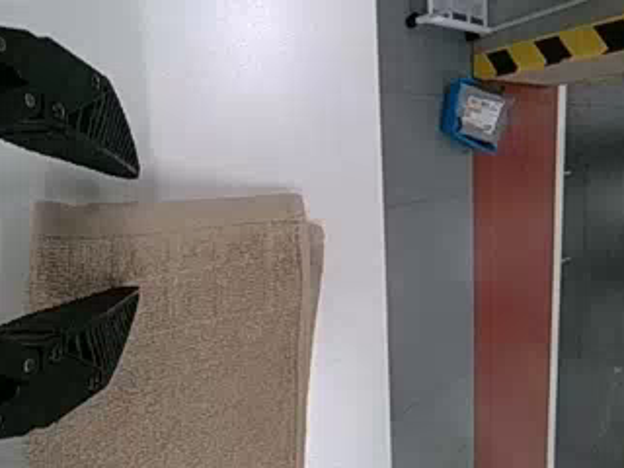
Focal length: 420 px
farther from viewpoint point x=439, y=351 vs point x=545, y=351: Point x=545, y=351
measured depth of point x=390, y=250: 5.2 feet
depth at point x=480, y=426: 7.0 feet
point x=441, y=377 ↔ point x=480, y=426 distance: 1.7 feet
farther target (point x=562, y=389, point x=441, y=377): Point x=562, y=389
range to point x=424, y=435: 6.0 feet
